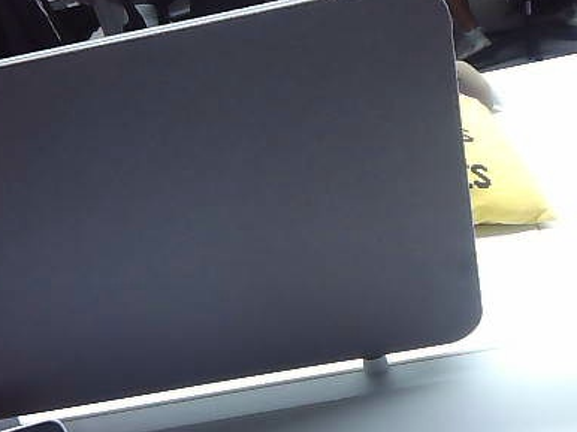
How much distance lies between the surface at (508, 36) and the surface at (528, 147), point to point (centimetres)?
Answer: 287.7 centimetres
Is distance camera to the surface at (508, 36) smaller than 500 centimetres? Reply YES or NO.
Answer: YES
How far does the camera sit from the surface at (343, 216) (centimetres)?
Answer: 54.6 centimetres
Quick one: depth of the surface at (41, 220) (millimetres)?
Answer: 559 millimetres
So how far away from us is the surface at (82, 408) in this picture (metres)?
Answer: 0.684 metres
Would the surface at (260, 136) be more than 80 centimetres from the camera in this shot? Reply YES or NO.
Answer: NO
